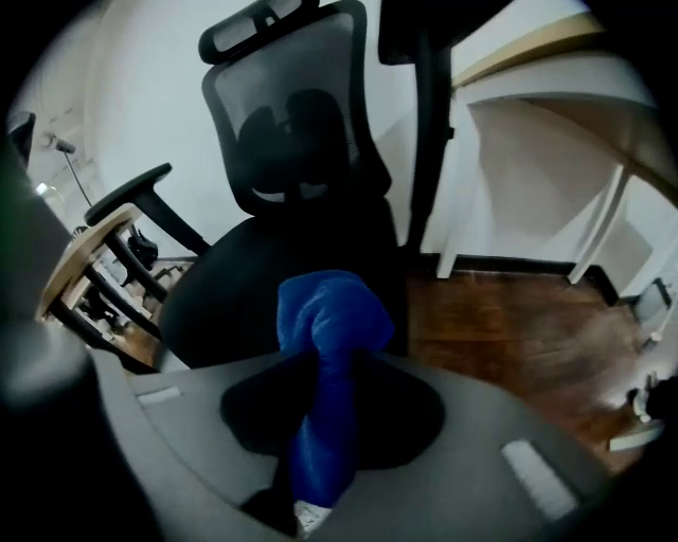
**How far away does the blue cloth sit from the point where this was shot in cm? Write "not visible" for anything that's not in the picture.**
10.4 cm.

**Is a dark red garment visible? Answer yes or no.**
No.

**Give me the depth of point [345, 372]. (in cm)**
9.5 cm.

